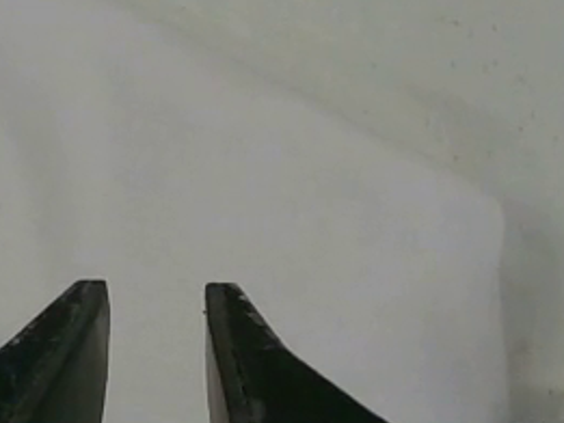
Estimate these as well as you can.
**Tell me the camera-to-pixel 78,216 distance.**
22.7 cm.

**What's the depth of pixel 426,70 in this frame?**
39.0 cm.

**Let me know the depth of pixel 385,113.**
35.8 cm.

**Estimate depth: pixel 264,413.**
8.6 cm.

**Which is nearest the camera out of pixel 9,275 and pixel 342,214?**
Pixel 9,275.

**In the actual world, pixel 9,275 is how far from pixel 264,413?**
13.9 cm.

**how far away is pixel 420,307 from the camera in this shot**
35.8 cm.

